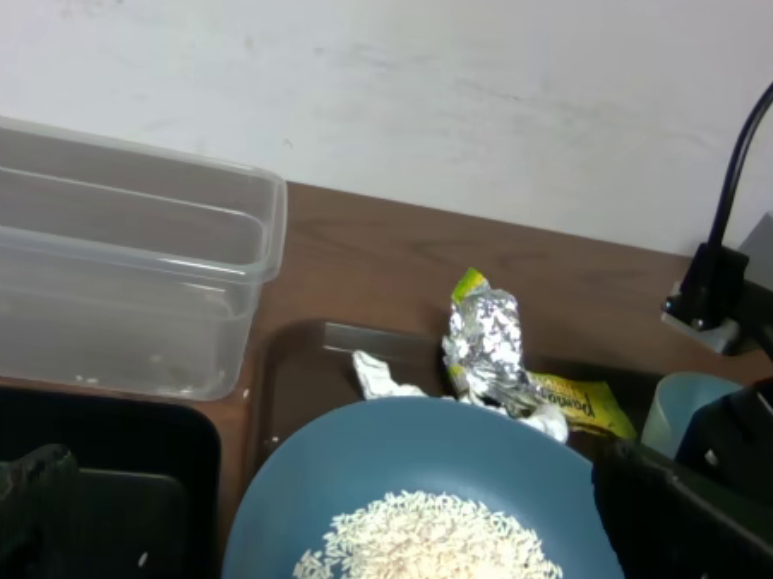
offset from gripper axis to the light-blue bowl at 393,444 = 30 millimetres to the right; 132 millimetres down
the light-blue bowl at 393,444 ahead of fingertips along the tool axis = 148 millimetres
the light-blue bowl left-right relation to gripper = Right
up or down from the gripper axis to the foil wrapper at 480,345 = Down
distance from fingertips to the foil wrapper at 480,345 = 287 millimetres
